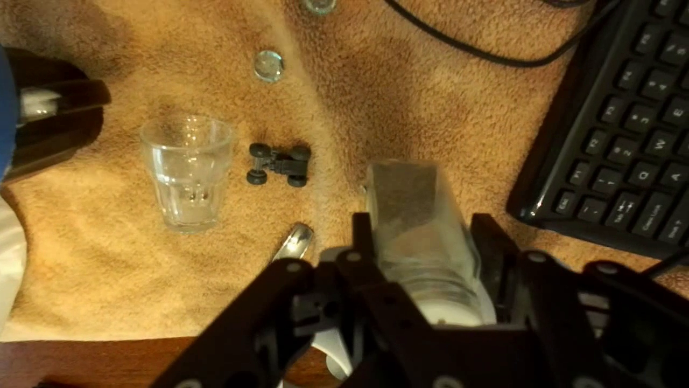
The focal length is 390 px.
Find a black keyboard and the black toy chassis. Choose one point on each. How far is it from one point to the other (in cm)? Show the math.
Black keyboard: at (641, 146), depth ≈ 22.7 cm
Black toy chassis: at (279, 166), depth ≈ 24.7 cm
Difference in the image plane ≈ 21.2 cm
Depth difference = 24.7 - 22.7 = 2.0 cm
Total distance = sqrt(difference in the image plane^2 + depth difference^2) = sqrt(21.2^2 + 2.0^2) = 21.3 cm
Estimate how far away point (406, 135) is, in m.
0.250
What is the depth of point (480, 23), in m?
0.225
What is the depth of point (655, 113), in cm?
22.1
